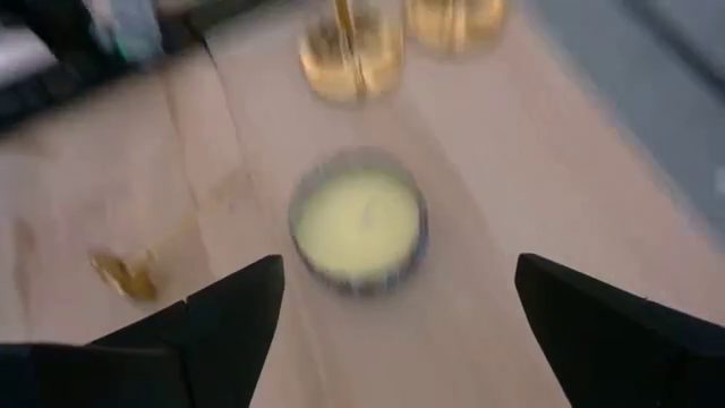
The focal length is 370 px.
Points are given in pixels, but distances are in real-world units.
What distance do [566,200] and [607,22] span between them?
1613 mm

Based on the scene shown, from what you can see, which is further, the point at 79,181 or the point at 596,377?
the point at 79,181

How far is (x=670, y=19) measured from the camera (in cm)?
134.7

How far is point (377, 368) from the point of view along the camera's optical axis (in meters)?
0.17

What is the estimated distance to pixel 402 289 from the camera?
0.18 metres

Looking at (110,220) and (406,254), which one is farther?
(110,220)

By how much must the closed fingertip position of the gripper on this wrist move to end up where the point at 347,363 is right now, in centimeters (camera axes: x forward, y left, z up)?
(6.3, 1.8, -5.5)

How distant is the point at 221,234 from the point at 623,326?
1.169 ft

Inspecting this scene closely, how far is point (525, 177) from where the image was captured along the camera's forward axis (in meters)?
0.19

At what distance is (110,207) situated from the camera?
398mm

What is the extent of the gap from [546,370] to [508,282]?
0.04 meters

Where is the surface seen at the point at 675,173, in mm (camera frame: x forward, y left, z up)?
(1145, -981, 105)

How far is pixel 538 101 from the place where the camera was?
8.06 inches

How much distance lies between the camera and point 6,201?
422 millimetres

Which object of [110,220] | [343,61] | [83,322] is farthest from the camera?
[110,220]

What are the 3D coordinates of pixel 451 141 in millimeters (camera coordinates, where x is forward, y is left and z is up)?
(203, -48, 37)

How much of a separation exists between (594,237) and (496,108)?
3.33 inches

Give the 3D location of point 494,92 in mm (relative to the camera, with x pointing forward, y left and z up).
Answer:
(210, -75, 66)

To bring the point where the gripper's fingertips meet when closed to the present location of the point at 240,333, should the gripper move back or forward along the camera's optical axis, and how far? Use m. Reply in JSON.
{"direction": "back", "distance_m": 0.031}

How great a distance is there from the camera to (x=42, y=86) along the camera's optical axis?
0.45 metres

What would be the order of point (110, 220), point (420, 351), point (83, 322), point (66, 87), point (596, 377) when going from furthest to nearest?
point (66, 87) → point (110, 220) → point (83, 322) → point (420, 351) → point (596, 377)

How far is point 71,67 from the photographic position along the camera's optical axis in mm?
448

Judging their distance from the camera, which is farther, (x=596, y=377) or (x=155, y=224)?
(x=155, y=224)

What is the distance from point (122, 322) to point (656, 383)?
41.2cm

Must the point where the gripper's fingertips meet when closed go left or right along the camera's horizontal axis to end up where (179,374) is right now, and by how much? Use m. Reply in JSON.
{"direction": "left", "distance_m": 0.040}

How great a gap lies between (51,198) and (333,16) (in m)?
0.40

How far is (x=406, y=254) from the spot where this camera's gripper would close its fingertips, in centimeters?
7.1
